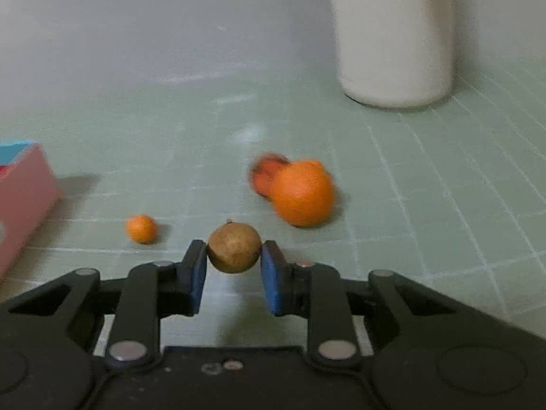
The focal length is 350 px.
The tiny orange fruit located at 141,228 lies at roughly 21.9 centimetres from the camera.
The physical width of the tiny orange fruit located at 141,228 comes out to 2.2 centimetres.
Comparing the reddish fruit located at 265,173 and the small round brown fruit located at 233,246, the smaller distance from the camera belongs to the small round brown fruit.
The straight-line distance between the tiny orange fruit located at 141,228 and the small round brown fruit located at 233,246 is 11.2 centimetres.
